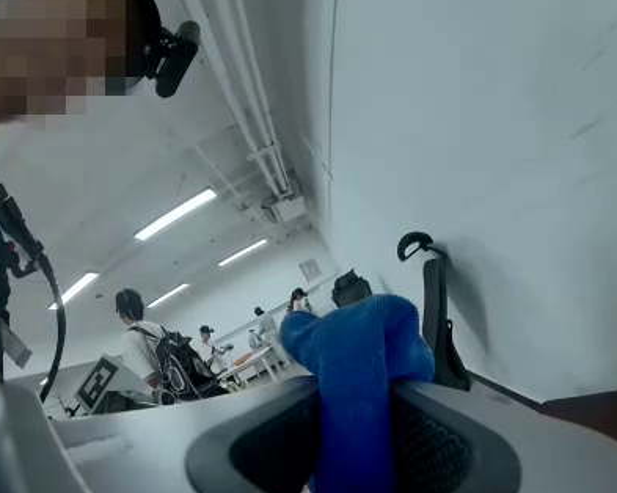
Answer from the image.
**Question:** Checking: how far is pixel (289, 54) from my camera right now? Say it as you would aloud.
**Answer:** one hundred seventy-one centimetres

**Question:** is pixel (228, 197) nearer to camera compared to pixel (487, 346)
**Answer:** no

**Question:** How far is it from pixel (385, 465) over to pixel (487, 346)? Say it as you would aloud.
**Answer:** one hundred forty centimetres

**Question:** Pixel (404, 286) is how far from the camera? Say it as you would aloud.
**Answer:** one hundred ninety-three centimetres

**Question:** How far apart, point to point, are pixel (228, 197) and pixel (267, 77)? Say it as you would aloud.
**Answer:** two hundred sixty-six centimetres

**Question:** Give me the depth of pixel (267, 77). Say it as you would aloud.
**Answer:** two hundred fifty-five centimetres

